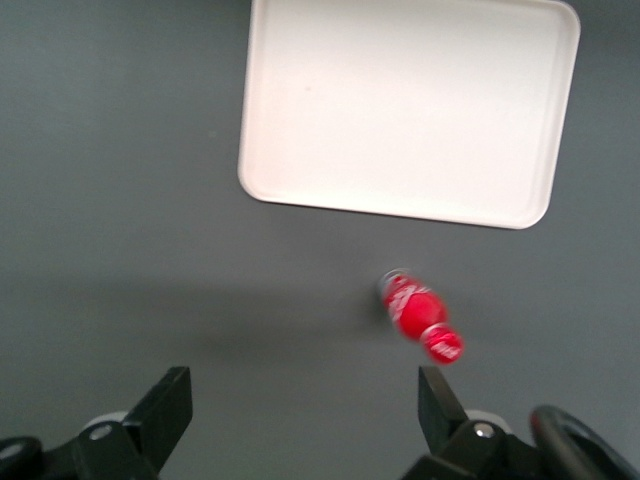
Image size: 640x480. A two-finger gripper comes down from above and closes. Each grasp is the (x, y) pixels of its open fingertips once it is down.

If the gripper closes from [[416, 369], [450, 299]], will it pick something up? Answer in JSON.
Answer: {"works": true}

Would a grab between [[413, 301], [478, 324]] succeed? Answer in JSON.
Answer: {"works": false, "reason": "slips"}

